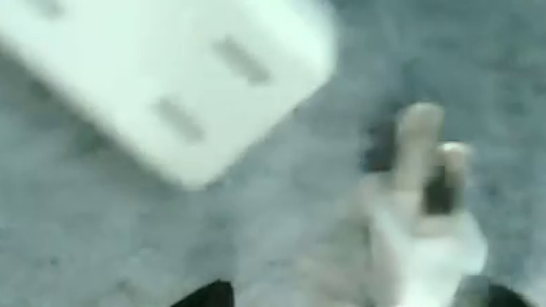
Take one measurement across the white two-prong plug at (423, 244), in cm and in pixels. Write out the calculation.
Real span ≈ 2.0 cm
Edges: (370, 248), (484, 241)
Span in pixels = √((484 - 370)² + (248 - 241)²) = 114 px
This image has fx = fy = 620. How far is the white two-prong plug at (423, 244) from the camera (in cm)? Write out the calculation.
Distance from the camera = focal length · real span / span in pixels = 620 · 2.0 / 114 = 10.9 cm
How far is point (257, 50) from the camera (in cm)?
7.6
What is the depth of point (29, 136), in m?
0.103
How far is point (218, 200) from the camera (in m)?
0.108
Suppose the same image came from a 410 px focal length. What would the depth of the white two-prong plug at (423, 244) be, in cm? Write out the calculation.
Distance from the camera = focal length · real span / span in pixels = 410 · 2.0 / 114 = 7.2 cm
